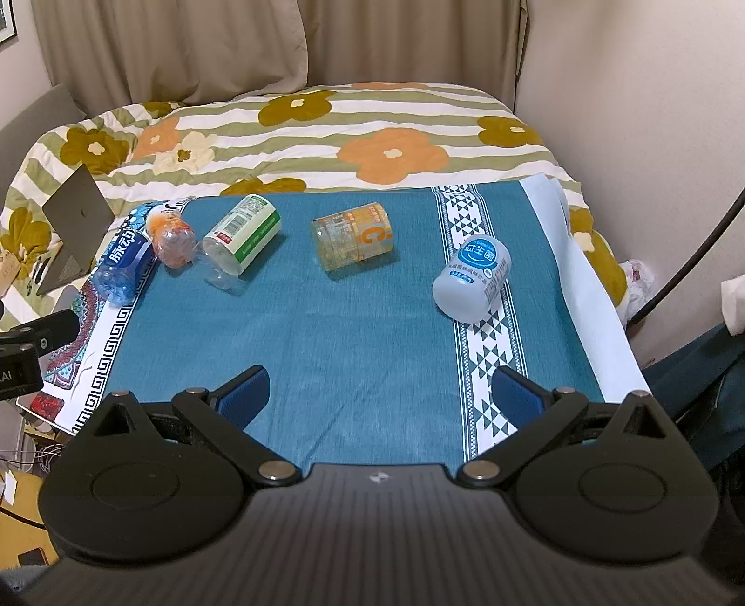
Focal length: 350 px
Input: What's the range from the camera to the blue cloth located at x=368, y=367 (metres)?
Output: 0.324 m.
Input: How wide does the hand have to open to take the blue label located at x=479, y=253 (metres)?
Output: 0.037 m.
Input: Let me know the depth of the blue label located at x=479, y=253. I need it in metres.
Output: 0.328 m.
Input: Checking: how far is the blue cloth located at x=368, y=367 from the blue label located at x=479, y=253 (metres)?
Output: 0.154 m.
